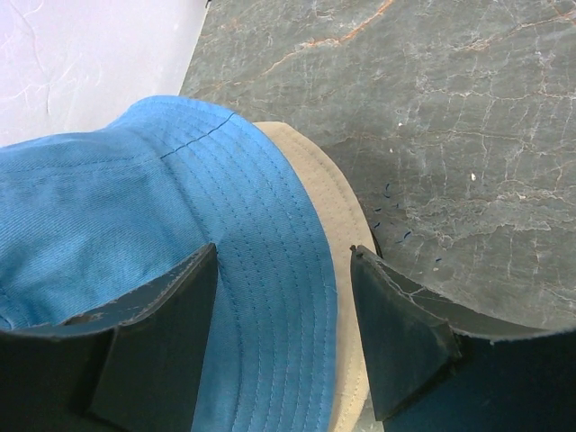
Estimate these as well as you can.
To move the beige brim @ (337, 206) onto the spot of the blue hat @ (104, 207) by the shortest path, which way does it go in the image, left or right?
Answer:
left
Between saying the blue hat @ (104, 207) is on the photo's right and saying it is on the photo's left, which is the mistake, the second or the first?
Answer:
the first
